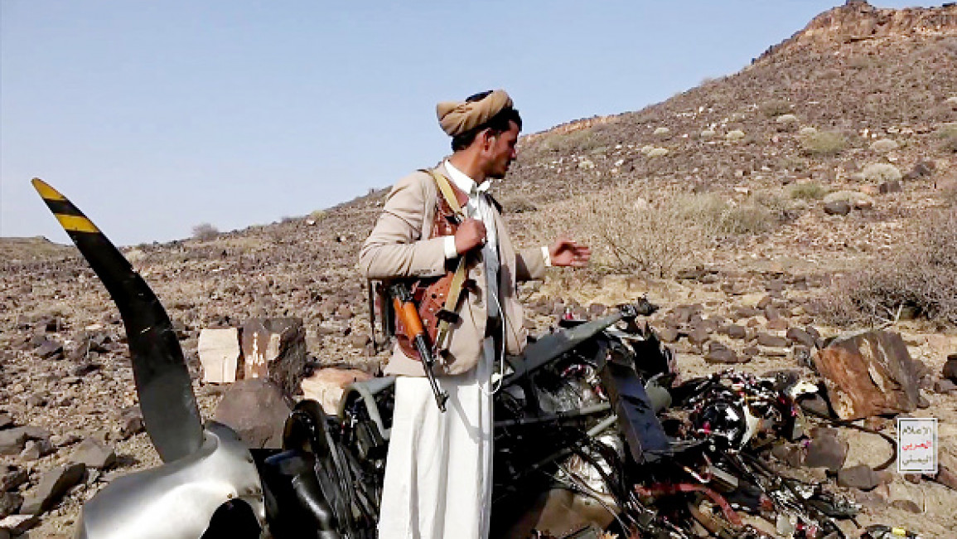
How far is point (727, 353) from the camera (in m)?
6.55
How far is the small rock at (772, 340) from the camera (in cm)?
679.3
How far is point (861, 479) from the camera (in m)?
4.34
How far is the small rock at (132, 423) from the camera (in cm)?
531.6
